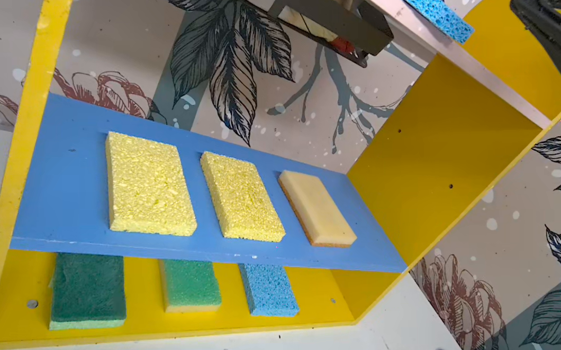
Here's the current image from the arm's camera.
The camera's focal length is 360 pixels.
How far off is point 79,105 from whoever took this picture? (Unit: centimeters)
Around 40.8 cm.

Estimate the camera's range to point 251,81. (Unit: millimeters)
Around 690 mm.

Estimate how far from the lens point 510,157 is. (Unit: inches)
Around 17.8 in.

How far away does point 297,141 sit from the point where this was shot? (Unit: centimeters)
Around 83.5 cm.

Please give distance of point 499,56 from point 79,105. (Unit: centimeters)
Around 54.0 cm.

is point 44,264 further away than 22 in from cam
No.

